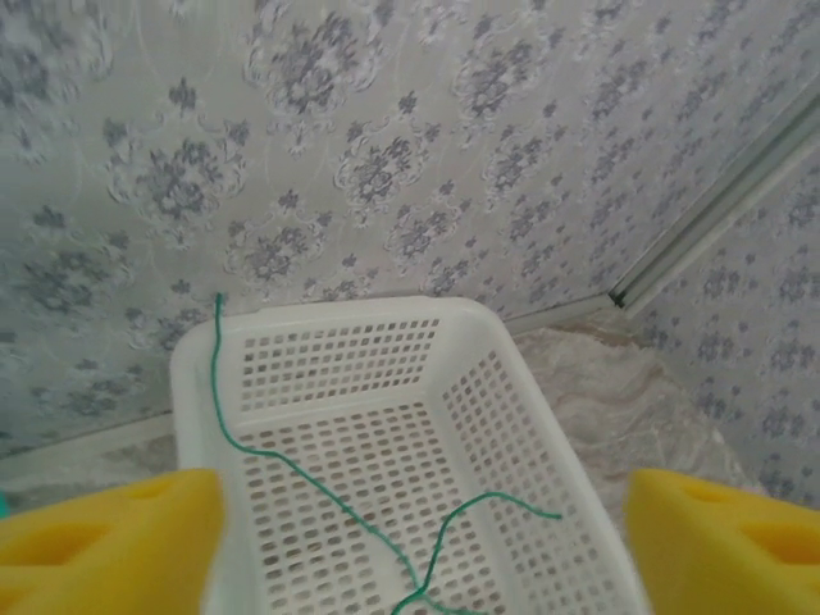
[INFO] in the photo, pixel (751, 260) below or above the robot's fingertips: Above.
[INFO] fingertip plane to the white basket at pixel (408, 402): 322 mm.
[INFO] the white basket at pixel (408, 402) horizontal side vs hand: Left.
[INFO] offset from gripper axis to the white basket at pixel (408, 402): 13 mm to the left / 214 mm down.
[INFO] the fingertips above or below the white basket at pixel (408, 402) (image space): Below.
